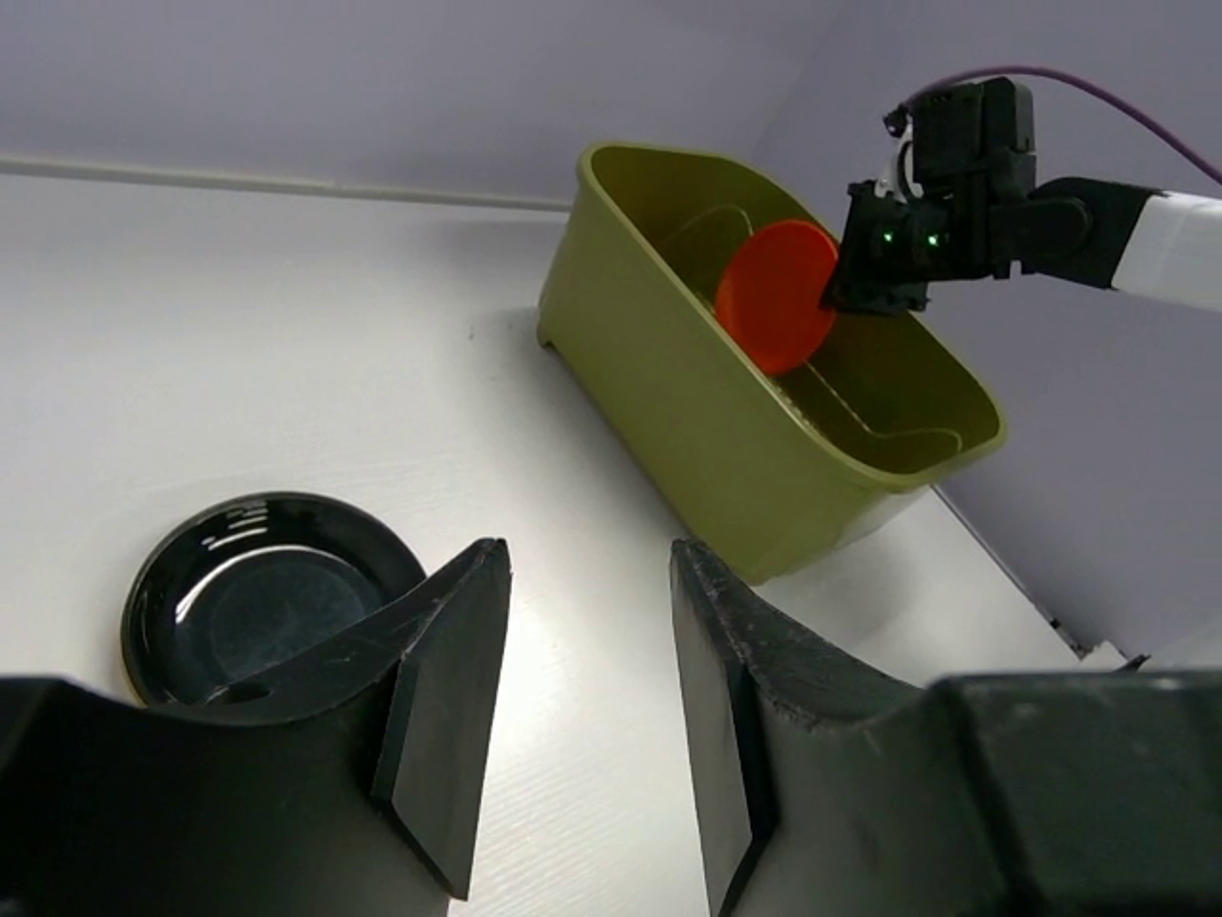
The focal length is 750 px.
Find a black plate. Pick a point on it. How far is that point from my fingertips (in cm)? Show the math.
Where the fingertips would meet: at (586, 550), depth ≈ 14.9 cm
Black plate: at (260, 577), depth ≈ 40.5 cm
Forward = object depth − fingertip depth = 40.5 − 14.9 = 25.6 cm
Right of the fingertips ≈ -18.8 cm
Down from the fingertips ≈ 4.3 cm
Distance = √(forward² + right² + down²) = √(25.6² + (-18.8)² + 4.3²) = 32.1 cm
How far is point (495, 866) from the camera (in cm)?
38.1
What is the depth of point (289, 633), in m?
0.39
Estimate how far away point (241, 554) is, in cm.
40.6
